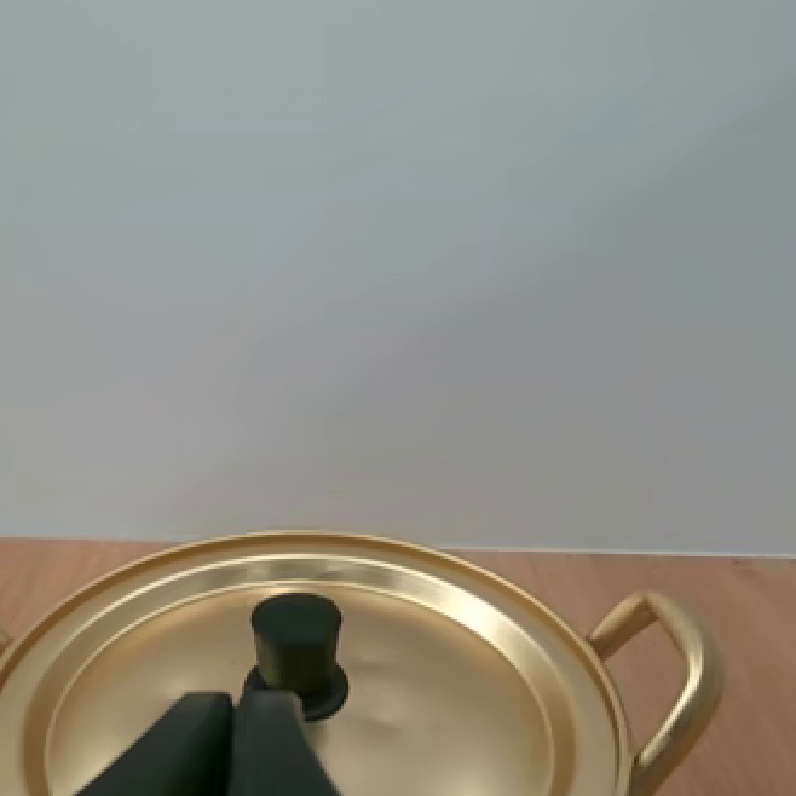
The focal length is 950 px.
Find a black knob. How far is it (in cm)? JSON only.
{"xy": [293, 623], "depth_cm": 23.6}
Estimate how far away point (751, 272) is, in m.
0.386
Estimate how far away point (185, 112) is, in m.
0.354
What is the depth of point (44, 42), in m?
0.341
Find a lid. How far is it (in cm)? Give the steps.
Position in the image: (473, 739)
Opposite edges: (2, 659), (627, 766)
Size in the image = sqrt((627 - 2)**2 + (766 - 659)**2) = 634 px
Actual size ~ 16.7 cm
Distance = focal length * actual size / size in the image = 950 * 16.7 / 634 = 25.0 cm
